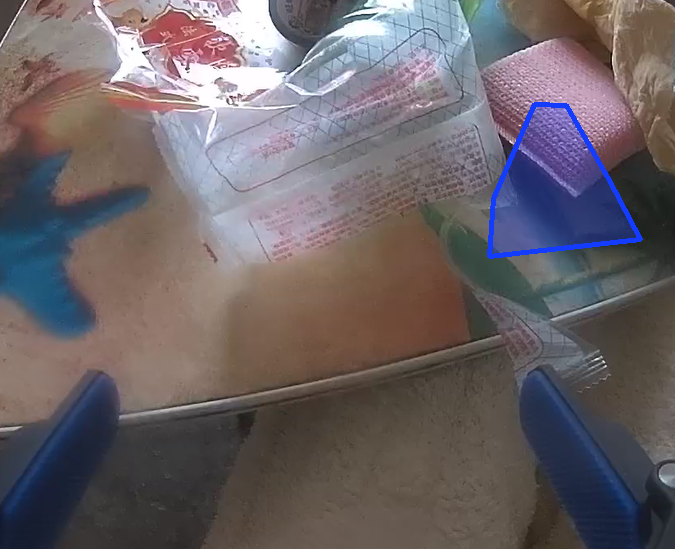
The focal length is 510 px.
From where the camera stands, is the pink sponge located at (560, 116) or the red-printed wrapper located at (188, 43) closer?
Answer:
pink sponge
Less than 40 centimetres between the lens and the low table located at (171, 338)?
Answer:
yes
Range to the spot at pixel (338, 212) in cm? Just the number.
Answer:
18.7
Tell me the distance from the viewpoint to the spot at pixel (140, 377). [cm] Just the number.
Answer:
18.3
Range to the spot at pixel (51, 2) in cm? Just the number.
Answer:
36.6
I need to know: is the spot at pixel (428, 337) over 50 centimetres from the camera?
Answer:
no
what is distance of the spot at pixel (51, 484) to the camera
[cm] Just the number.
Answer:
7.5
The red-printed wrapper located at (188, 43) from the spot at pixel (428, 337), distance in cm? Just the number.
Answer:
23.2
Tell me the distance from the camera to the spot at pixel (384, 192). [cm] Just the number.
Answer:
18.6
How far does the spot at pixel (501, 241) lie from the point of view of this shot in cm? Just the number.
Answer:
21.8
